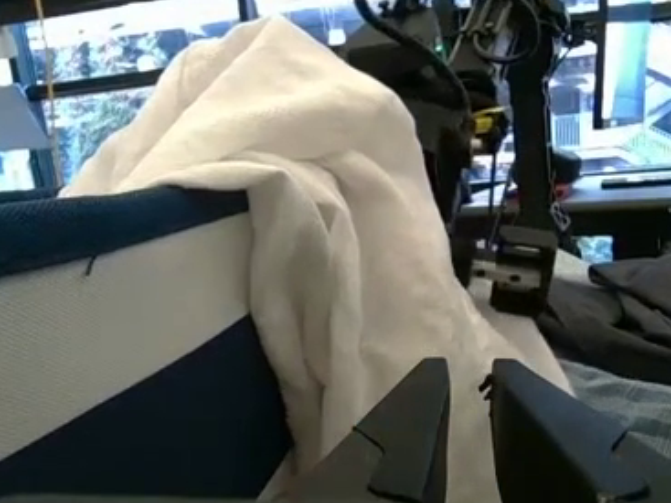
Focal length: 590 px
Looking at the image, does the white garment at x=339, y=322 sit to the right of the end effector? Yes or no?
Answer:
No.
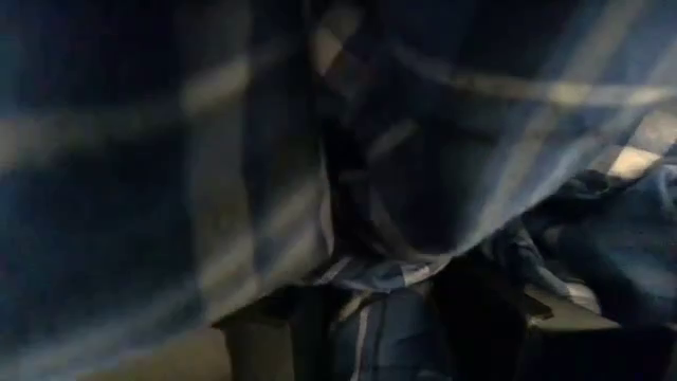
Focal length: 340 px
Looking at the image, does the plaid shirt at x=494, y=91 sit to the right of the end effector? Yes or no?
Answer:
Yes.
